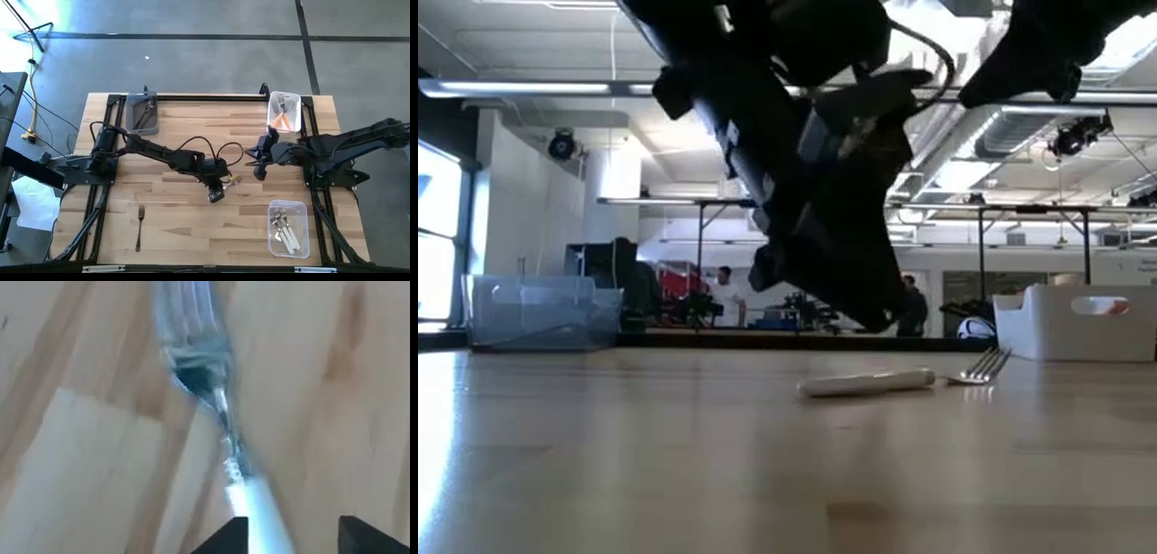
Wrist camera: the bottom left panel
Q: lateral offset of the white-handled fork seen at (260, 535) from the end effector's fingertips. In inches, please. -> 0.4 in to the left, more or less.
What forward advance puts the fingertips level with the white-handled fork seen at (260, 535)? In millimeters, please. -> 27 mm forward.
